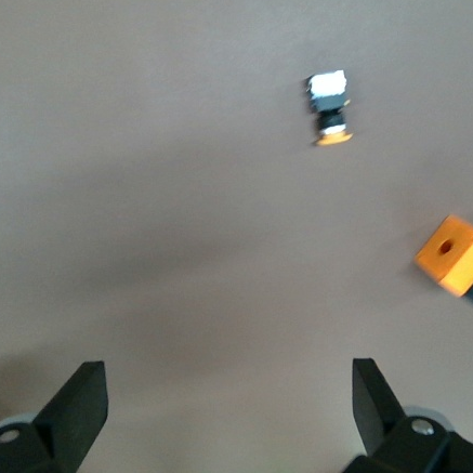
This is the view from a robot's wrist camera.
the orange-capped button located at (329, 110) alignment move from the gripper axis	right: 9 centimetres, up: 14 centimetres
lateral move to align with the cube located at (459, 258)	right: 24 centimetres
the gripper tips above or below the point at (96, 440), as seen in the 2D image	above
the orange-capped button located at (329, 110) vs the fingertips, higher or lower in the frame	higher
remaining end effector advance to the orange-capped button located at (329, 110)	32 centimetres
